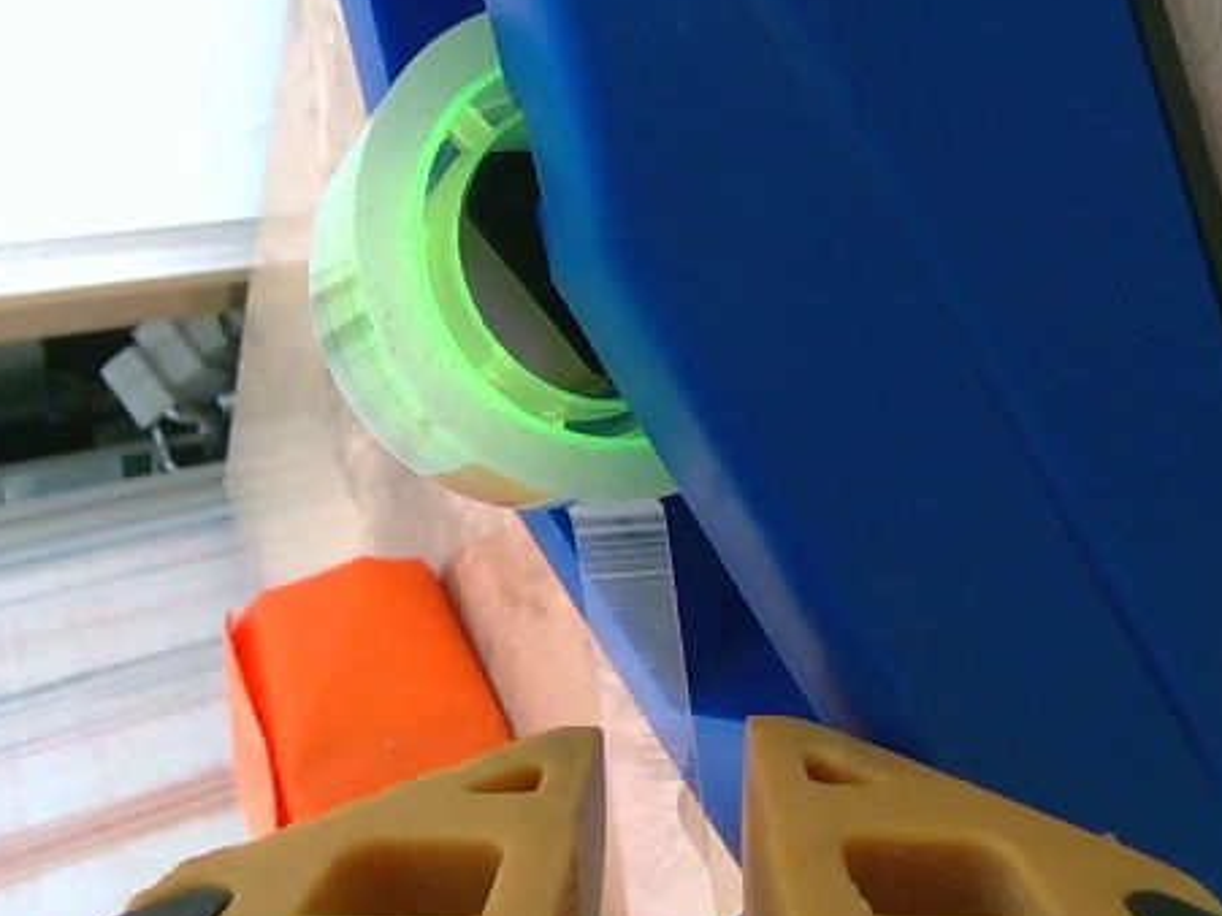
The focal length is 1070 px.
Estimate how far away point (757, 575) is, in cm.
8.5
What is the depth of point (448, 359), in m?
0.086
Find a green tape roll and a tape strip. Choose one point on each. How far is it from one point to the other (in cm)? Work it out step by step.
Green tape roll: pixel (461, 296), depth ~ 8.6 cm
Tape strip: pixel (632, 605), depth ~ 9.8 cm
Offset across the image ~ 3.0 cm
Depth offset = 9.8 - 8.6 = 1.2 cm
Distance = sqrt(offset across the image**2 + depth offset**2) = sqrt(3.0**2 + 1.2**2) = 3.2 cm
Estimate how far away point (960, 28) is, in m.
0.093
